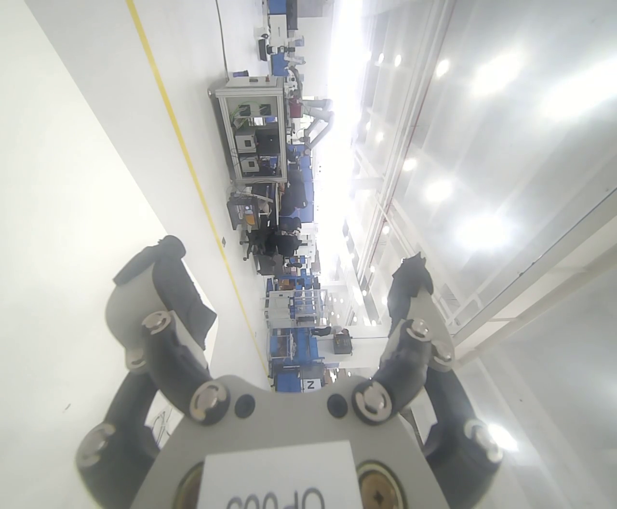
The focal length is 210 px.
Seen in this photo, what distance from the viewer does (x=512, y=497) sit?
371.8 cm

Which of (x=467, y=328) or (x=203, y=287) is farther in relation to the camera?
(x=467, y=328)

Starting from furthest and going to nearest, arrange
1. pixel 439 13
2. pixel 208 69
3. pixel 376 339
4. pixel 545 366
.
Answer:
pixel 376 339 > pixel 439 13 > pixel 545 366 > pixel 208 69

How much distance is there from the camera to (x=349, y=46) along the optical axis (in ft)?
17.875

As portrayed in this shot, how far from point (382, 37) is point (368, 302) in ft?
23.711

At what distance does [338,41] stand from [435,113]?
321.5cm

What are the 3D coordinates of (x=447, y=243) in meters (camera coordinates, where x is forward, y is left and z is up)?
(4.382, -3.074, 0.199)

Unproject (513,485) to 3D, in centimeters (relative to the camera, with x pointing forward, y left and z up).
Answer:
(378.5, -381.4, -409.0)

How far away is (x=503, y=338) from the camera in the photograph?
4.059m

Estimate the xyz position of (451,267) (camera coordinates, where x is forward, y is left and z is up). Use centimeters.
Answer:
(435.6, -313.4, -29.0)

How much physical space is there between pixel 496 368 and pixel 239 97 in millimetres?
6635

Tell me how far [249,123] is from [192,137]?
119.2cm

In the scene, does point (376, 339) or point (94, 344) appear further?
point (376, 339)

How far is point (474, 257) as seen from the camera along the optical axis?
3.844 m

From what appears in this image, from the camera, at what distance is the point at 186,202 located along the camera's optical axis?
6.801 ft

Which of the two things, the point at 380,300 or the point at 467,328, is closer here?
the point at 467,328

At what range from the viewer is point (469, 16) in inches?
138.40

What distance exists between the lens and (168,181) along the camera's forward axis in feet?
5.876

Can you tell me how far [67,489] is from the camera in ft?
1.011

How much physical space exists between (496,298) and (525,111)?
8.998 feet

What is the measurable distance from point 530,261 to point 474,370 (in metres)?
3.130

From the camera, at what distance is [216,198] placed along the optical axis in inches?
110.61

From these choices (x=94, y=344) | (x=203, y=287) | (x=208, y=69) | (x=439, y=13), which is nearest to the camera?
(x=94, y=344)
